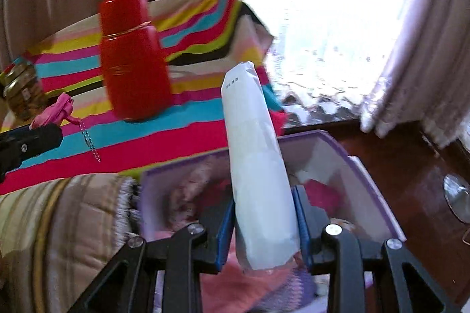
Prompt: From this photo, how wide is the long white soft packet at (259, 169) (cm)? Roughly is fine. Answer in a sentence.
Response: It measures about 3 cm.

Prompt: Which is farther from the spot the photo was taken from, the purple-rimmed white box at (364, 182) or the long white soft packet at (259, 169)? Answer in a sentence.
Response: It's the purple-rimmed white box.

